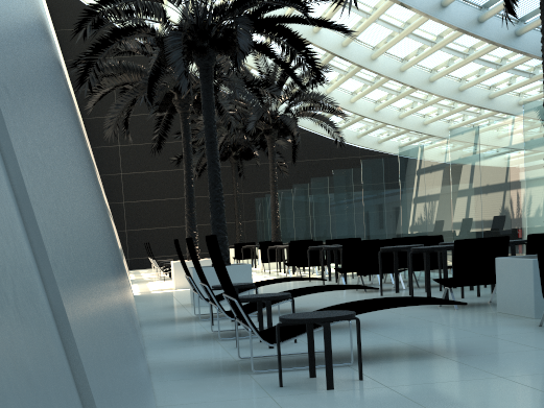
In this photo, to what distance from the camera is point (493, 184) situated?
15506mm

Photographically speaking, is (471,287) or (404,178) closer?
(471,287)

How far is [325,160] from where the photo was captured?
4149cm

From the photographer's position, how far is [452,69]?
2724cm

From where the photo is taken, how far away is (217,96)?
70.4 ft

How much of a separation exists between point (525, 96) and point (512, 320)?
2074cm

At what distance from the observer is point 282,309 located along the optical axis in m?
13.5

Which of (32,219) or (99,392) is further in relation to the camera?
(99,392)

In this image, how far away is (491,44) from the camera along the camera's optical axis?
2448 centimetres

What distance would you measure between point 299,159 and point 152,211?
685 cm

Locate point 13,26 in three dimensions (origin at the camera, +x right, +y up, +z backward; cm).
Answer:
(-73, 50, -262)

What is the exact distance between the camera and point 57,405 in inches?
42.5

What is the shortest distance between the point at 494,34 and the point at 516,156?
29.8ft

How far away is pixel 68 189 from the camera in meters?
2.90

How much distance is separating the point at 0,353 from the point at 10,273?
0.26 metres

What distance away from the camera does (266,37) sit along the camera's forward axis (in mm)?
16200

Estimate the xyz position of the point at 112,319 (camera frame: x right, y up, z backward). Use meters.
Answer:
(-0.56, -0.40, -3.13)

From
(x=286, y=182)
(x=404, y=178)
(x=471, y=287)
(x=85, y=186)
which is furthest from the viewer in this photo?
(x=286, y=182)

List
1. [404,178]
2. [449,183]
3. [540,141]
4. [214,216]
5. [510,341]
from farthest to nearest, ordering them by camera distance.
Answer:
[404,178]
[449,183]
[214,216]
[540,141]
[510,341]

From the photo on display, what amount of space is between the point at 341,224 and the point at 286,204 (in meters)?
8.58

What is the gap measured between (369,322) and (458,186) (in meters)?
5.78

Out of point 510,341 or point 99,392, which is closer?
point 99,392

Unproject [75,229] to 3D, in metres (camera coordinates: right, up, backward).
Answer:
(-0.55, -0.07, -2.55)
